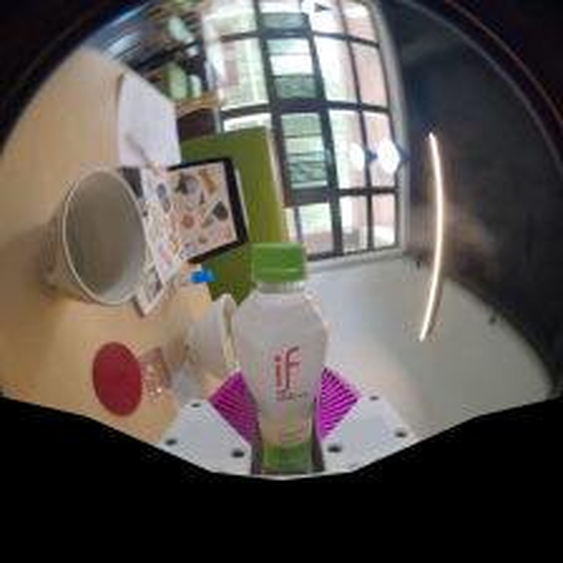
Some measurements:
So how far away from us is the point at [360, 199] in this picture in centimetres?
That's 300.2 centimeters.
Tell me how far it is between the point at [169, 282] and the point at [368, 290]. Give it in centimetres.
About 234.9 centimeters apart.
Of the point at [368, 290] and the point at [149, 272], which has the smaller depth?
It looks like the point at [149, 272] is nearer.
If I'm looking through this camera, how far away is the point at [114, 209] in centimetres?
Looks like 14.9 centimeters.
